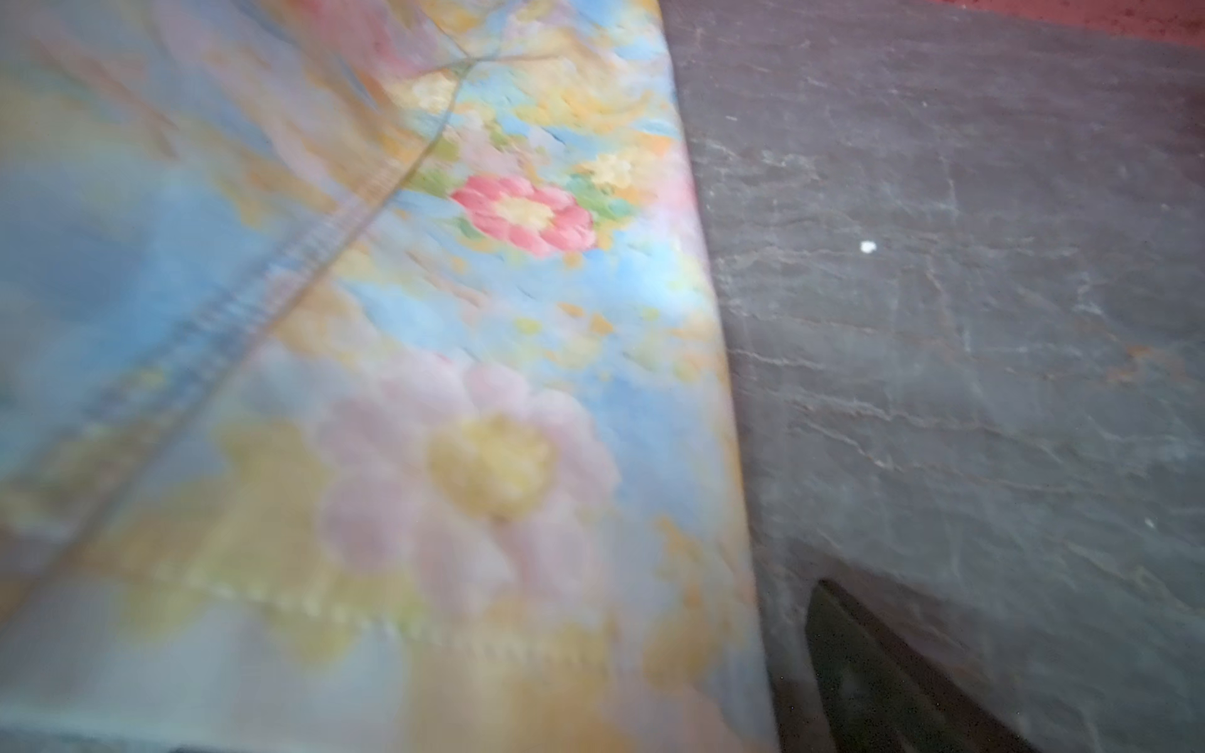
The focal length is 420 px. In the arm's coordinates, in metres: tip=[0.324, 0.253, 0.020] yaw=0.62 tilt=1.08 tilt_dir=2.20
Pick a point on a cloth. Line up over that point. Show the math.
Cloth: at (487, 302)
Going straight down, the gripper lands at: (597, 616)
Gap right in the picture ≈ -0.034 m
Gap up in the picture ≈ 0.077 m
Picture right, in the arm's axes = (cos(yaw), sin(yaw)) = (cos(0.62), sin(0.62)) = (0.814, 0.581)
Picture up, in the arm's axes = (-sin(yaw), cos(yaw)) = (-0.581, 0.814)
Move = gap right × picture right + gap up × picture up = -0.034 × (0.814, 0.581) + 0.077 × (-0.581, 0.814) = (-0.072, 0.043) m
Goal = tip + move = (0.324, 0.253) + (-0.072, 0.043) = (0.252, 0.296) m
Distance to move = √((-0.072)² + 0.043²) = 0.084 m
Already lined up (within 0.02 m)? 0.084 ≥ 0.02, so no
